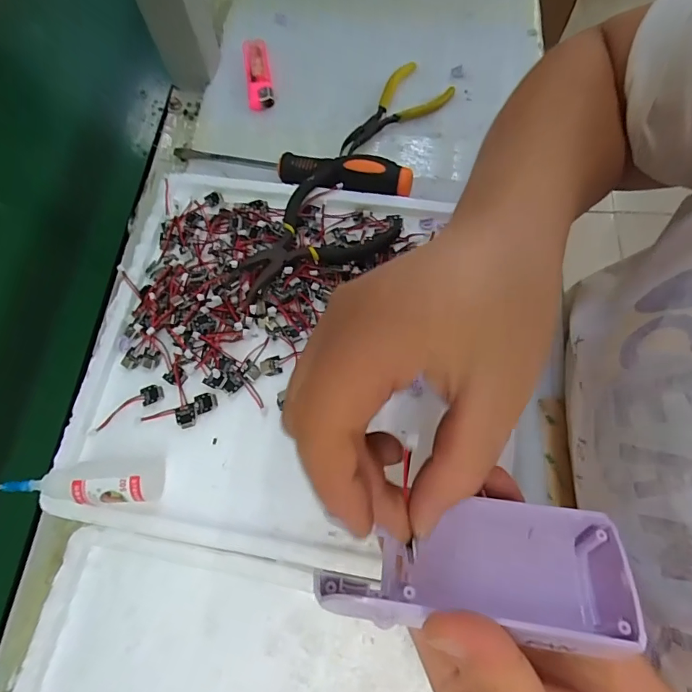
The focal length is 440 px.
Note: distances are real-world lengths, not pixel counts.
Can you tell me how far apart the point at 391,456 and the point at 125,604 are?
0.194 metres

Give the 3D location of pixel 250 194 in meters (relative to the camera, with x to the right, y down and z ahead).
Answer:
(-0.074, -0.117, 0.341)

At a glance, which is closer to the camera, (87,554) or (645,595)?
(645,595)

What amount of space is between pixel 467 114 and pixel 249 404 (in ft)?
1.016

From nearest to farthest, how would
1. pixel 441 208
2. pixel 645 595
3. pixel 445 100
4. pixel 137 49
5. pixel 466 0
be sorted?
pixel 645 595 → pixel 441 208 → pixel 445 100 → pixel 137 49 → pixel 466 0

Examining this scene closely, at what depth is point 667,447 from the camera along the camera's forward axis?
172mm

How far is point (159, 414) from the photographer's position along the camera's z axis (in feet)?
0.938

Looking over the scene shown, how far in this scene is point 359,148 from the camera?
363 mm

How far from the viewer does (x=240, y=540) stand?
254mm

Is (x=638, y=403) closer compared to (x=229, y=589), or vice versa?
(x=638, y=403)

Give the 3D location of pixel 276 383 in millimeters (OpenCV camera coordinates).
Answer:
(-45, 24, 289)

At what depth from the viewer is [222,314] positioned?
0.301 meters

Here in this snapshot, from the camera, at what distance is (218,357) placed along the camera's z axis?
0.961ft

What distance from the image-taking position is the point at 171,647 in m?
0.242

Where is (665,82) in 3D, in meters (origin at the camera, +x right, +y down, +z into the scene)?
(0.157, -0.129, 0.217)

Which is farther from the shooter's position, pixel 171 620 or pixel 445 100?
pixel 445 100

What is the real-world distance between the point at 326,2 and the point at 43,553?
542mm

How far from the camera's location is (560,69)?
24.5 cm

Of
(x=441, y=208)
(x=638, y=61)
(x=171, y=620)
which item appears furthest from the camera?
(x=441, y=208)

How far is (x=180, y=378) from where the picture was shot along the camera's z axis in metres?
0.291

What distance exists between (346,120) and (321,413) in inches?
13.13

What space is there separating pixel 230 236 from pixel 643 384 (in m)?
0.270

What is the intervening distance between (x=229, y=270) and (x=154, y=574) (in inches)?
7.55
